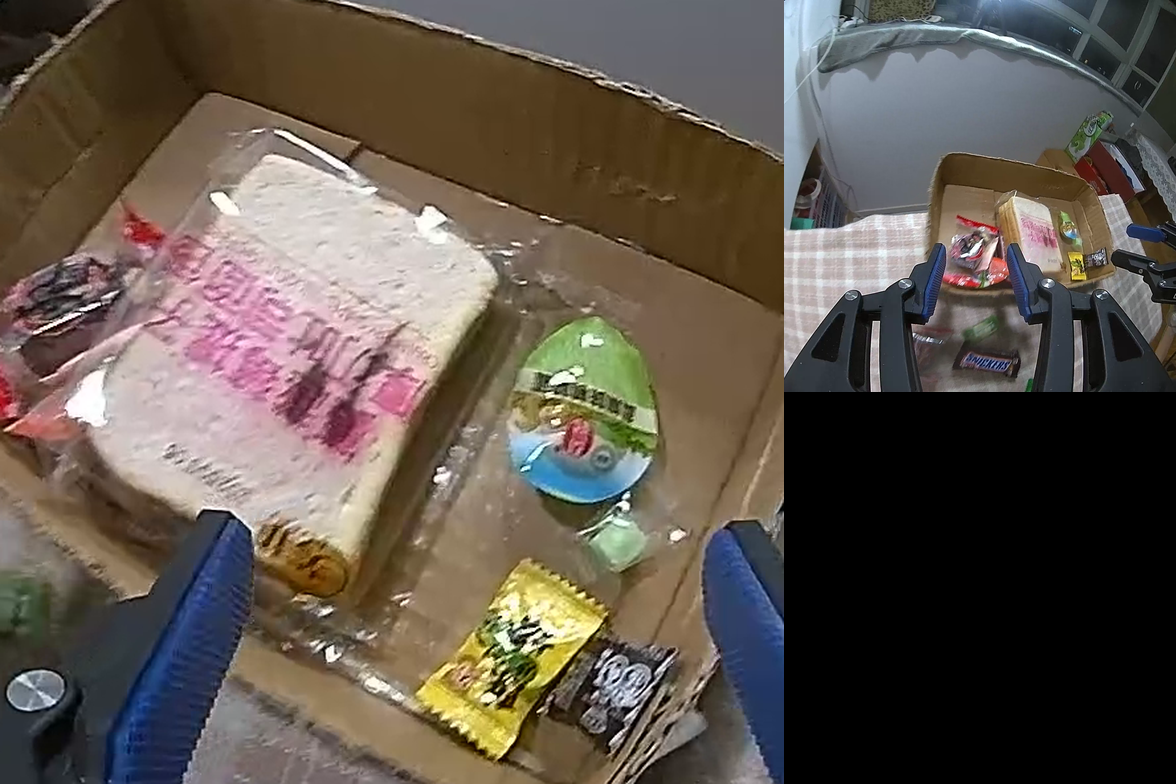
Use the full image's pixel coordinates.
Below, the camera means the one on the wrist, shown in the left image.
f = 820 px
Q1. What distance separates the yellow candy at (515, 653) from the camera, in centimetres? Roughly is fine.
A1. 19cm

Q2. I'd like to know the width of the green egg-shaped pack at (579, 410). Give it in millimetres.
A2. 40mm

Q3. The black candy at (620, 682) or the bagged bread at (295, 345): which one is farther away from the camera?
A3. the bagged bread

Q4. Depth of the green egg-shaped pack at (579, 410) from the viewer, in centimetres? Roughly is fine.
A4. 21cm

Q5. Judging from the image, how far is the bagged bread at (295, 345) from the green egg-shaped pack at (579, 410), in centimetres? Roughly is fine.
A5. 7cm

